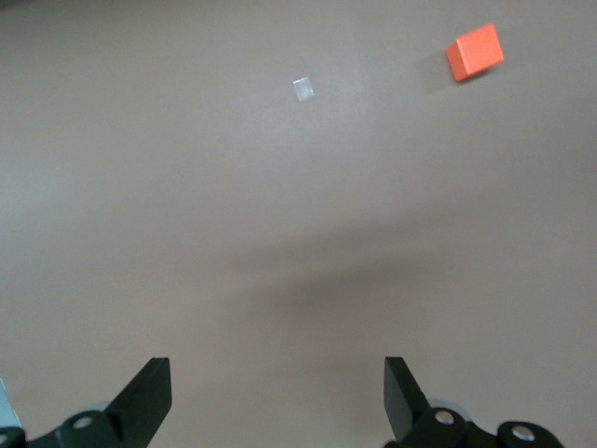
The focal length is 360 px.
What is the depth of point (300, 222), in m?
0.579
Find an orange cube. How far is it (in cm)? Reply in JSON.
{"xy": [476, 51], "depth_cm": 47.1}
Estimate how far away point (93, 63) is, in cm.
55.8
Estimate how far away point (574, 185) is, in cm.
53.7
